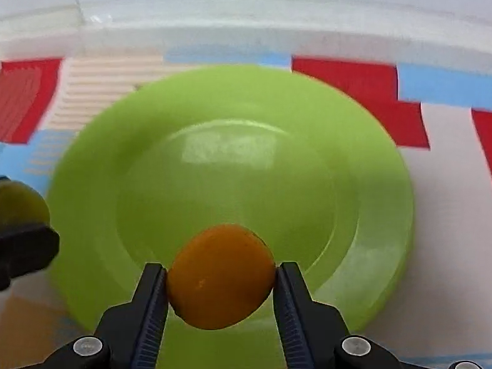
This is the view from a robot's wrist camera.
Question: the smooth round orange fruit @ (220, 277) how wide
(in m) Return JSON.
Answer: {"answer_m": 0.033}

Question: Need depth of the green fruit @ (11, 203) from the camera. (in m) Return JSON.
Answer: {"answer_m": 0.136}

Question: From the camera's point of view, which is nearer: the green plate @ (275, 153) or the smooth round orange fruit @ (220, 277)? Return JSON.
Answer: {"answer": "smooth round orange fruit"}

